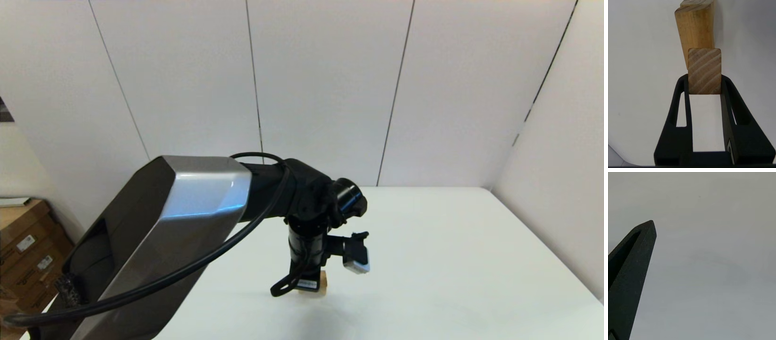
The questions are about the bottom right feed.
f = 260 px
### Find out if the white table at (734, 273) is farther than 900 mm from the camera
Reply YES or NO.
NO.

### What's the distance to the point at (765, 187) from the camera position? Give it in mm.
Approximately 547 mm.

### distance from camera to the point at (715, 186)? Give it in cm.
About 54.7 cm.

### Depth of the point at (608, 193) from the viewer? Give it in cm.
Estimated at 52.8 cm.

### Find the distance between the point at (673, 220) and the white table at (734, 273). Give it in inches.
Just about 6.1 in.

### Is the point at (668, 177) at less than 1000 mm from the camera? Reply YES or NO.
YES.

